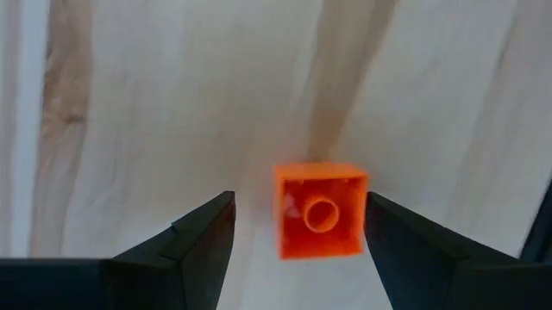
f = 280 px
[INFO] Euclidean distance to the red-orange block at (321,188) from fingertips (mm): 11
